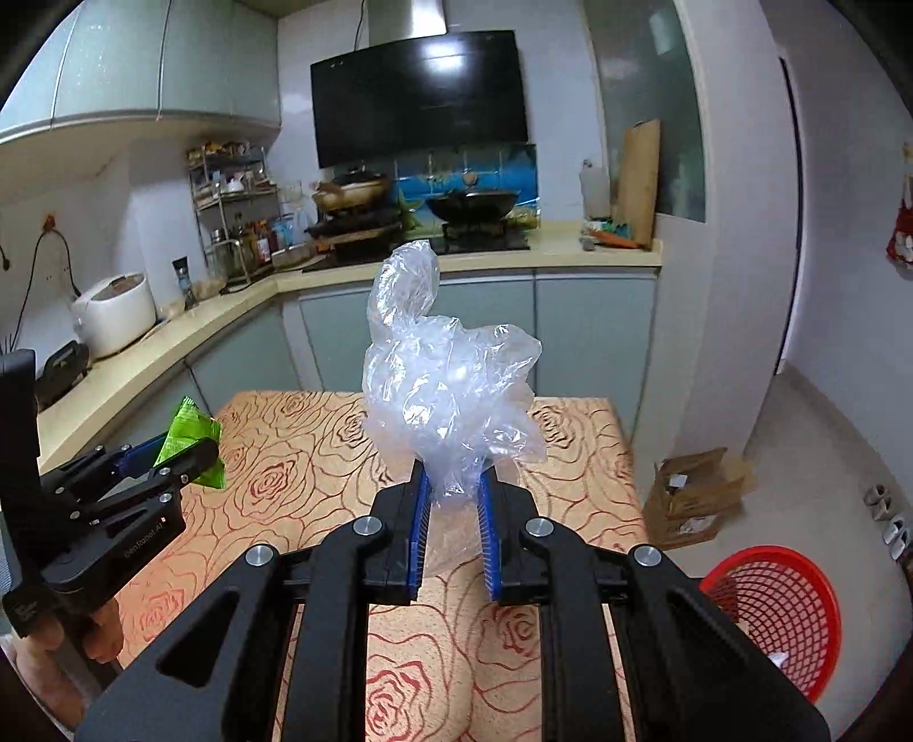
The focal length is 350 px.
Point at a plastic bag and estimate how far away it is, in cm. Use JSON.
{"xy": [448, 395], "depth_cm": 11.0}
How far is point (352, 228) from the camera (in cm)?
104.2
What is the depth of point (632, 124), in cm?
84.4
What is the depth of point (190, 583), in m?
0.24
